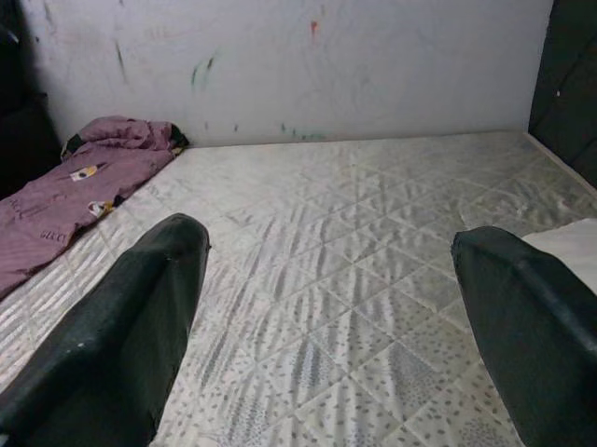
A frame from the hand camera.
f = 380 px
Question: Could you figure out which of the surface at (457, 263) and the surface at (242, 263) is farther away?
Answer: The surface at (242, 263).

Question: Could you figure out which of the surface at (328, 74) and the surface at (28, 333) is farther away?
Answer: The surface at (328, 74).

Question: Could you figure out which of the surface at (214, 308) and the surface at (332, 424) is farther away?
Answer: The surface at (214, 308).

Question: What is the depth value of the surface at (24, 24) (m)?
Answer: 1.402 m.

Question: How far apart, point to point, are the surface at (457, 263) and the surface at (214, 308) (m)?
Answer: 0.649 m.

